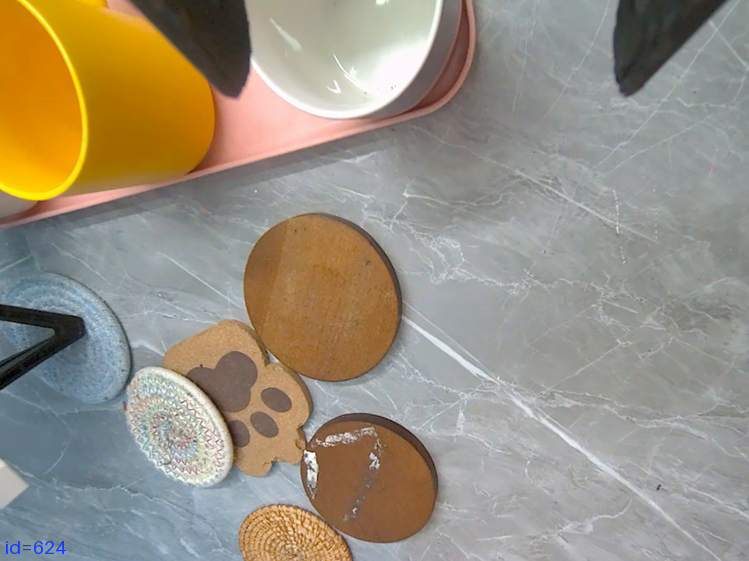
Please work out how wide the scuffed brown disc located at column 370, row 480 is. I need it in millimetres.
108 millimetres.
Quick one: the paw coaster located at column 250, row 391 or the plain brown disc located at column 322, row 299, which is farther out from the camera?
The paw coaster.
